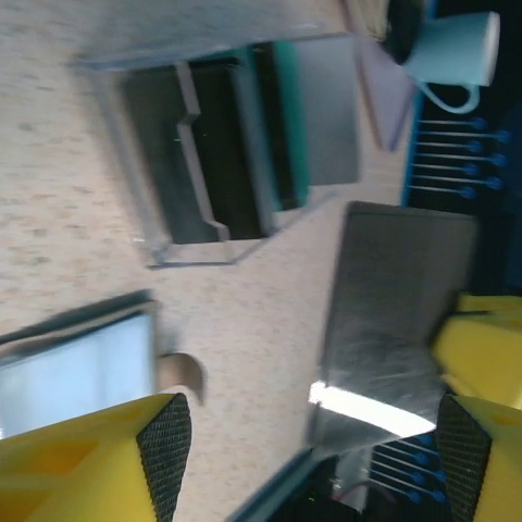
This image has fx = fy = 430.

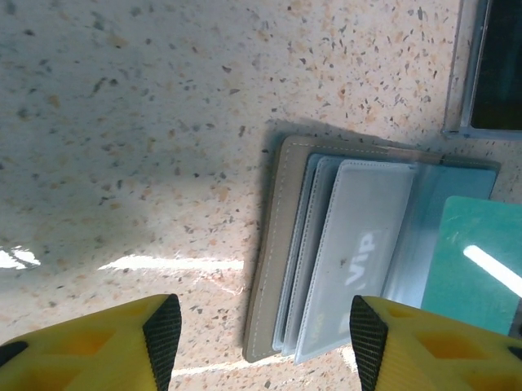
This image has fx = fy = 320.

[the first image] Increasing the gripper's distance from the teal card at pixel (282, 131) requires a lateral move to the right.
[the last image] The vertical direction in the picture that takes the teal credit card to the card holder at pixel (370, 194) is up.
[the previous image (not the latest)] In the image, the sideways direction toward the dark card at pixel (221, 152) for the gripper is left.
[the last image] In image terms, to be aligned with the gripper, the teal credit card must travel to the left.
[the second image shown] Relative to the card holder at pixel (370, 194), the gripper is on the left.
